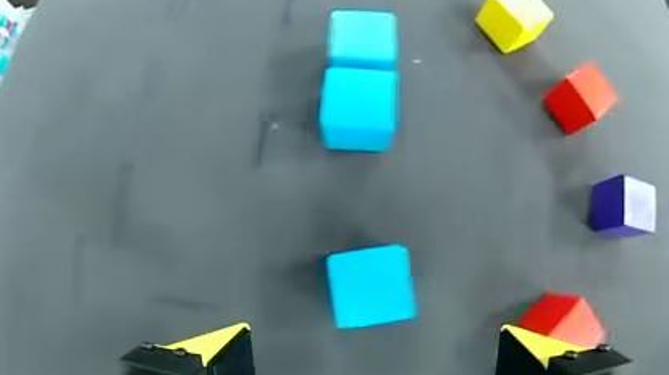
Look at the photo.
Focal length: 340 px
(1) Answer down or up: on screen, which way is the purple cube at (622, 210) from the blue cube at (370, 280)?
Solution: up
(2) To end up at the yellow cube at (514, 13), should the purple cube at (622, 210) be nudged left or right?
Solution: left
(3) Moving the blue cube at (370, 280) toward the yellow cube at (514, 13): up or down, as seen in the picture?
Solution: up
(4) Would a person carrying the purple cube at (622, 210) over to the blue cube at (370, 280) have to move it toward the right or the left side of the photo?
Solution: left
